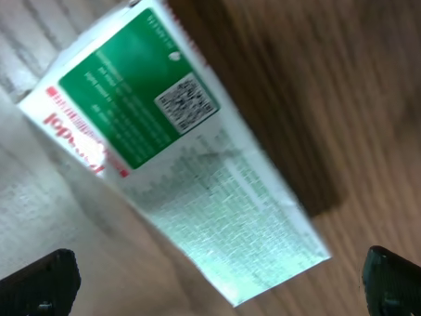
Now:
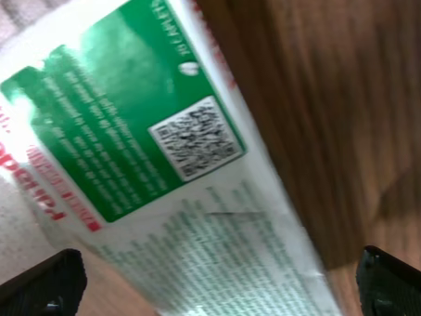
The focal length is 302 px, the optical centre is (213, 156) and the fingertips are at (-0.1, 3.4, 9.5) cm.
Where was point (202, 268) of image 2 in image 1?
[202, 199]
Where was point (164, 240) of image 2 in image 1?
[172, 179]
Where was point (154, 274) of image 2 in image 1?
[168, 208]
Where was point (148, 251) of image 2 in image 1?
[162, 189]
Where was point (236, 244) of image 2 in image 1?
[224, 178]
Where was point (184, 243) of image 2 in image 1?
[186, 181]
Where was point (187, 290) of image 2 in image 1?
[194, 219]
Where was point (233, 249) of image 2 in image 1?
[222, 182]
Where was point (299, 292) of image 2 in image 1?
[278, 216]
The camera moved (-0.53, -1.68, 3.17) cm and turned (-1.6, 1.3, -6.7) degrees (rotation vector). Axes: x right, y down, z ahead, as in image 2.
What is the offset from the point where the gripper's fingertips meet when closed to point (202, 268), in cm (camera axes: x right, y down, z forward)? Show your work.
Match in image 1: (202, 199)
Lens distortion: small
With the camera's turn undone = (202, 199) rotated by (1.6, -1.3, 6.7) degrees = (191, 189)
Disparity in y = 189 - 268 = -79 px
Pixels from centre = 189 - 156 = 33 px
Depth = (focal length × move down - pixels from centre × move ahead) / disparity = (302 × (-1.68) - 33 × 3.17) / (-79) = (-507.36 - 104.61) / (-79) = -611.97 / (-79) = 7.7 cm
Right of the camera = (x - centre x) × depth / focal length = (202 - 213) × 7.7 / 302 = -0.3 cm
Down from the camera = (y - centre y) × depth / focal length = (268 - 156) × 7.7 / 302 = 2.9 cm
Offset = (right, down, depth) - fingertips = (-0.3, 2.9, 7.7) - (-0.1, 3.4, 9.5) = (-0.2, -0.5, -1.8) cm
Between the fingers? maybe
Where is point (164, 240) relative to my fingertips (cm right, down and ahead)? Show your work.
Match in image 1: (172, 179)
Lens distortion: small
With the camera's turn undone = (172, 179) rotated by (1.6, -1.3, 6.7) degrees = (163, 165)
Disparity in y = 165 - 240 = -75 px
Pixels from centre = 165 - 156 = 9 px
Depth = (focal length × move down - pixels from centre × move ahead) / disparity = (302 × (-1.68) - 9 × 3.17) / (-75) = (-507.36 - 28.53) / (-75) = -535.89 / (-75) = 7.1 cm
Right of the camera = (x - centre x) × depth / focal length = (164 - 213) × 7.1 / 302 = -1.2 cm
Down from the camera = (y - centre y) × depth / focal length = (240 - 156) × 7.1 / 302 = 2.0 cm
Offset = (right, down, depth) - fingertips = (-1.2, 2.0, 7.1) - (-0.1, 3.4, 9.5) = (-1.1, -1.4, -2.4) cm
Between the fingers? no
